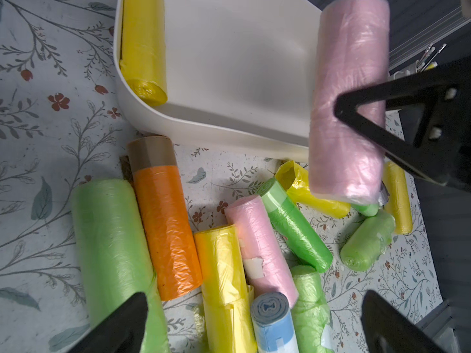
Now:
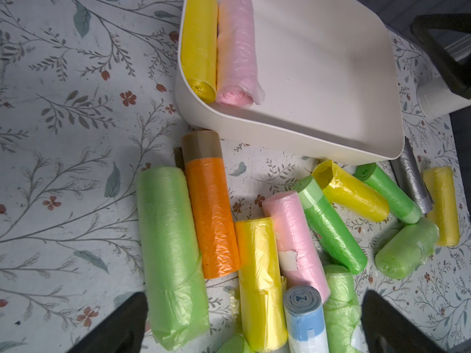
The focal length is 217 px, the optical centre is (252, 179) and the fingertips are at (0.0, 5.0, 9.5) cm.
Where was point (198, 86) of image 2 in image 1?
[145, 87]
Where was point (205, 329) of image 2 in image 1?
out of view
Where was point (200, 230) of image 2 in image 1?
[153, 247]
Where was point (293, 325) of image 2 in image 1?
[262, 336]
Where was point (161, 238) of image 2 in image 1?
[105, 263]
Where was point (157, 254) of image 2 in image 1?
[100, 281]
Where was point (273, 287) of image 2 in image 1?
[239, 299]
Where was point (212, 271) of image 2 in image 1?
[170, 292]
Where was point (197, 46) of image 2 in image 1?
[140, 42]
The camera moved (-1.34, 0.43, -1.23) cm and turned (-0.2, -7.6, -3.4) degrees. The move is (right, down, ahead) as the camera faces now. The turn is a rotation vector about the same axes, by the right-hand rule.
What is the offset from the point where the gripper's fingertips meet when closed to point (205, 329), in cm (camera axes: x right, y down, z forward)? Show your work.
Same point in image 1: out of view, so can't triangulate
Depth ≈ 20.6 cm
Right of the camera ≈ -4.5 cm
Down from the camera ≈ 13.4 cm
Offset = (right, down, depth) − fingertips = (-4.5, 13.4, 20.6) − (0.0, 5.0, 9.5) = (-4.5, 8.4, 11.1) cm
Would closing now pinch that exact spot? no
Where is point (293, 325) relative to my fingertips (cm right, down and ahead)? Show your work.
Same point in image 1: (262, 336)
Lens distortion: small
Corrected for the turn = (262, 336) rotated by (0.2, 7.6, 3.4) degrees = (282, 338)
Parallax in y = 338 − 325 = 13 px
Pixels from centre = 338 − 179 = 159 px
Depth = (focal length × move down − pixels from centre × move ahead) / parallax = (217 × 0.43 − 159 × (-1.23)) / 13 = (93.31 − (-195.57)) / 13 = 288.88 / 13 = 22.2 cm
Right of the camera ≈ 4.2 cm
Down from the camera ≈ 14.0 cm
Offset = (right, down, depth) − fingertips = (4.2, 14.0, 22.2) − (0.0, 5.0, 9.5) = (4.2, 9.0, 12.7) cm
Would closing now pinch that exact spot? no
